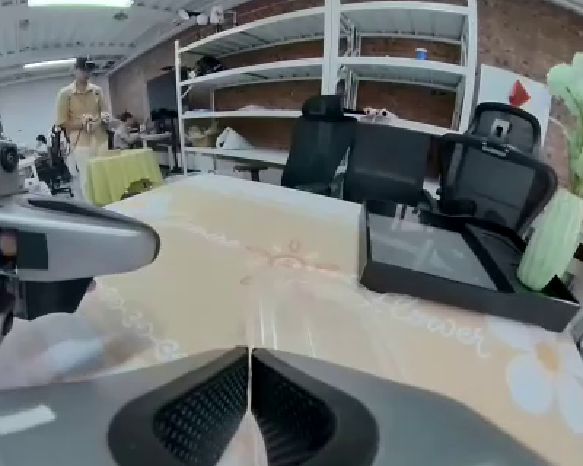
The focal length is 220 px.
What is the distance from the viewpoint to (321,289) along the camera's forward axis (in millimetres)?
226

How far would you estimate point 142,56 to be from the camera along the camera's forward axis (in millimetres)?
3070

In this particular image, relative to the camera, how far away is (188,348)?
144mm

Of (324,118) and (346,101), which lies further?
(346,101)

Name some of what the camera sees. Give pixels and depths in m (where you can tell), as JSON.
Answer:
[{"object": "clear film", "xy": [295, 309]}, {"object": "vase", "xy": [550, 243]}, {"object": "black tray", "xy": [454, 287], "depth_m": 0.203}]

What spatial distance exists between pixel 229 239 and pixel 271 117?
2610 millimetres

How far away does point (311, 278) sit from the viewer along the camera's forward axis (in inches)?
9.39

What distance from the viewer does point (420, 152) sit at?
120.3cm

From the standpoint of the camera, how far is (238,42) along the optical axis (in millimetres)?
1960

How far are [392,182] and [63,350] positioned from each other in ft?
4.800

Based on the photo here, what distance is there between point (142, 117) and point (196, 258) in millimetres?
5156

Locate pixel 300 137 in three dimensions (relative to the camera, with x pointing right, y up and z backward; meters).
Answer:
(0.076, 0.654, -1.460)

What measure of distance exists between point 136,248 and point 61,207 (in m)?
0.059

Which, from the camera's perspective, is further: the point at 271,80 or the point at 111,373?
the point at 271,80

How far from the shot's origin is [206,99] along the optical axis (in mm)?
2744

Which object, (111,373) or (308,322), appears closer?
(111,373)

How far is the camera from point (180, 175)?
2804 millimetres

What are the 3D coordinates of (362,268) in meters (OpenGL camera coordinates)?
(0.077, -0.038, -0.237)
